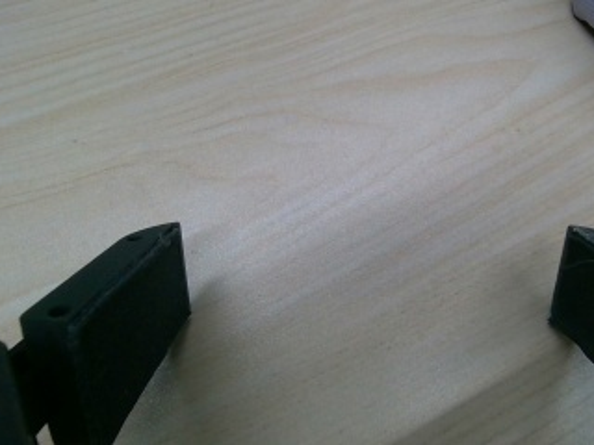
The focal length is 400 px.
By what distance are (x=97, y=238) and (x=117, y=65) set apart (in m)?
0.07

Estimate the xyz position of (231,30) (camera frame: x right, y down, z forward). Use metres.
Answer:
(-0.024, -0.070, 0.149)

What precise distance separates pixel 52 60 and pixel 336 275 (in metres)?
0.13

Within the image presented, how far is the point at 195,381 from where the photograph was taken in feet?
0.31

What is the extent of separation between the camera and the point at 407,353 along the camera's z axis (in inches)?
3.60

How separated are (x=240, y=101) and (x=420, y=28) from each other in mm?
70

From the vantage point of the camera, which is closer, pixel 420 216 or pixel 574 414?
pixel 574 414

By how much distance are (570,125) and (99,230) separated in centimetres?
14.1

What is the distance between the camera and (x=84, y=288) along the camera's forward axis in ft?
0.22

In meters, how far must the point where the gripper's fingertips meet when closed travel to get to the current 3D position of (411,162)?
0.03

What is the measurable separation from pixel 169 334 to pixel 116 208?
0.05 metres

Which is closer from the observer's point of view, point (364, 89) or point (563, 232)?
point (563, 232)

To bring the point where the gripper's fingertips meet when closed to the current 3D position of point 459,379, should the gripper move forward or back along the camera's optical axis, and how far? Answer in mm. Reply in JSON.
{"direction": "back", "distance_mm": 25}

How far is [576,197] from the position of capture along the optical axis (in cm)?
10.5

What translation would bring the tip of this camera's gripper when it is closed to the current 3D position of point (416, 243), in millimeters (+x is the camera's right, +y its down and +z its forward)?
(11, -2, -9)

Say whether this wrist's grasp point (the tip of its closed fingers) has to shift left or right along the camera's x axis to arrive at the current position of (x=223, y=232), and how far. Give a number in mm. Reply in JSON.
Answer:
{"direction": "left", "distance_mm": 40}

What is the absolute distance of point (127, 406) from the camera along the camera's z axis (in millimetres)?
71

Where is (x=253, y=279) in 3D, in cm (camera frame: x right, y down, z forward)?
(-1.1, 1.4, 10.4)

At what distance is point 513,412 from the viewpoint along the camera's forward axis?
0.08 m

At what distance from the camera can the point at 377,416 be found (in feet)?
0.28

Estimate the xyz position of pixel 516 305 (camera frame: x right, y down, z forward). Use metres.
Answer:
(0.054, 0.020, 0.093)

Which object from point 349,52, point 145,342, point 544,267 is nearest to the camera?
point 145,342

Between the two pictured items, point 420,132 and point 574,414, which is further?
point 420,132

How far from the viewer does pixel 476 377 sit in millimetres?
87

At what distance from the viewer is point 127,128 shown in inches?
5.16

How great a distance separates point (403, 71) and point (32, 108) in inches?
4.81

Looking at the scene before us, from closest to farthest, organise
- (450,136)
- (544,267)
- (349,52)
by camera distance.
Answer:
1. (544,267)
2. (450,136)
3. (349,52)
